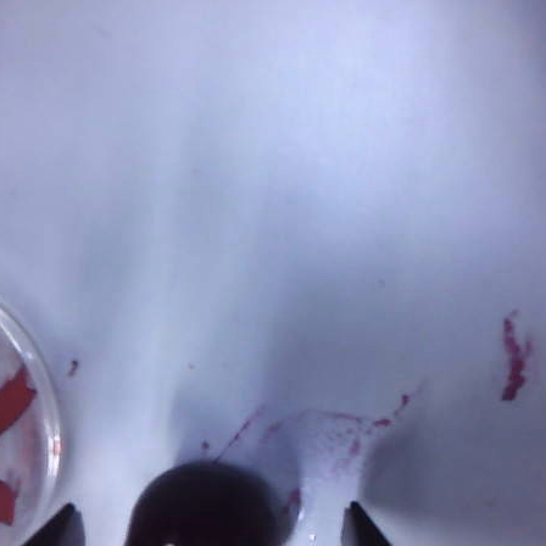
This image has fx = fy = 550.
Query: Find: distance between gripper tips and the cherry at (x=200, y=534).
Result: My estimate: 0.9 centimeters.
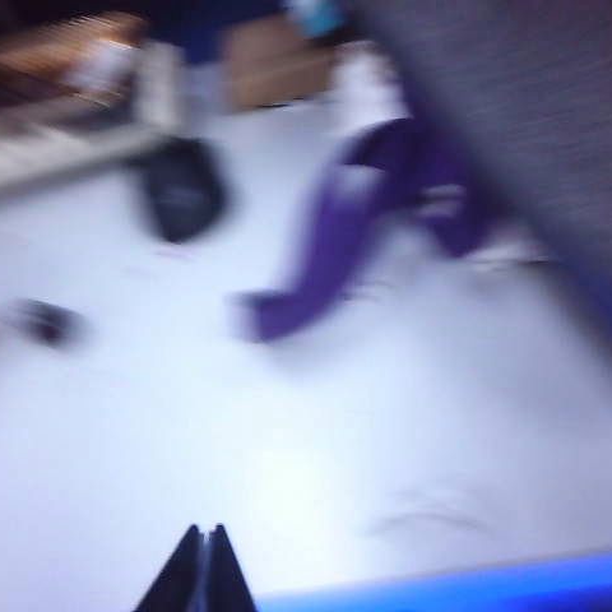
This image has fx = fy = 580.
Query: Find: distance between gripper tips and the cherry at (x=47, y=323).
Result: My estimate: 27.1 centimeters.
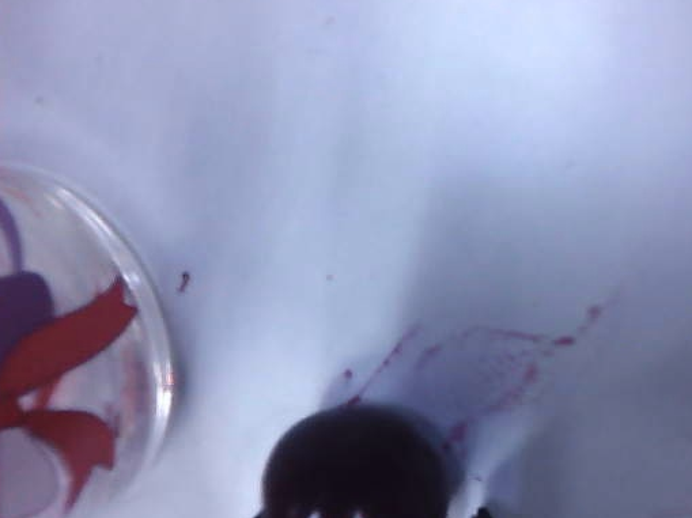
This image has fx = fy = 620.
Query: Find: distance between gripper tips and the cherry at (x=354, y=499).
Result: My estimate: 0.9 centimeters.
